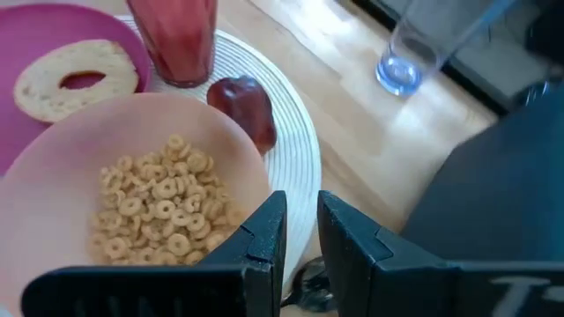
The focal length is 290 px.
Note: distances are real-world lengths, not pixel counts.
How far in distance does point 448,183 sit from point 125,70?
0.323m

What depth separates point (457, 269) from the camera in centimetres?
3.9

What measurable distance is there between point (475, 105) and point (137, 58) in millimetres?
414

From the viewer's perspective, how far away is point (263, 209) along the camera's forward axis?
8.8 cm

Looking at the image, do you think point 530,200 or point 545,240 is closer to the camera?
point 545,240

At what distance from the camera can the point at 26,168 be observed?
0.622 ft

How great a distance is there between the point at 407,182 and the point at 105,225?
0.938ft

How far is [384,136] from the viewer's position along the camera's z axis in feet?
1.086

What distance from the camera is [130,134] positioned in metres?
0.242

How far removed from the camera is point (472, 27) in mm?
261

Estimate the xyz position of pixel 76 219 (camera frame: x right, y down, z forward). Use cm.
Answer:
(-16.0, 4.8, 22.2)

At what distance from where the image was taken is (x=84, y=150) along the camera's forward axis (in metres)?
0.223

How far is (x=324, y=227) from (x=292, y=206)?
179 millimetres

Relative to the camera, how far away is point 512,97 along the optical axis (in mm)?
380

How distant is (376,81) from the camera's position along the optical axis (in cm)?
36.8

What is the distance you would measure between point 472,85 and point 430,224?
10.29 inches

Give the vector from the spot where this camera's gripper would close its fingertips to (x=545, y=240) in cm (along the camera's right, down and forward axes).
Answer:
(9.9, 1.6, 1.0)

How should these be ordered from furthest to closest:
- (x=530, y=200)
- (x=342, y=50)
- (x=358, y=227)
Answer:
(x=342, y=50)
(x=530, y=200)
(x=358, y=227)

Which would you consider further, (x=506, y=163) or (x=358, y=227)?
(x=506, y=163)

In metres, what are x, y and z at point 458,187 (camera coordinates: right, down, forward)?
(0.138, 0.024, 0.225)

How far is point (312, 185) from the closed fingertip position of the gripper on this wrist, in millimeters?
179

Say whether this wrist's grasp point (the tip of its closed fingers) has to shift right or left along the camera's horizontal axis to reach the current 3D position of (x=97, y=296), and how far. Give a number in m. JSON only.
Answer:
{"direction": "left", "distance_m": 0.033}

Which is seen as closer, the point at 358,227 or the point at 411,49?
the point at 358,227

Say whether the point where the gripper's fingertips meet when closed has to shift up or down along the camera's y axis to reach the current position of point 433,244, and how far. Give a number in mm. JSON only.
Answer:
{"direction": "down", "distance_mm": 40}

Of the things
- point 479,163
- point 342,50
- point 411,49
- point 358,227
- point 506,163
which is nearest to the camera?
point 358,227

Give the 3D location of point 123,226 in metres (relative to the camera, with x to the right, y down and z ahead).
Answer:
(-0.124, 0.054, 0.225)

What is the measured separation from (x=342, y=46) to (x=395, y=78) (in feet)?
0.291
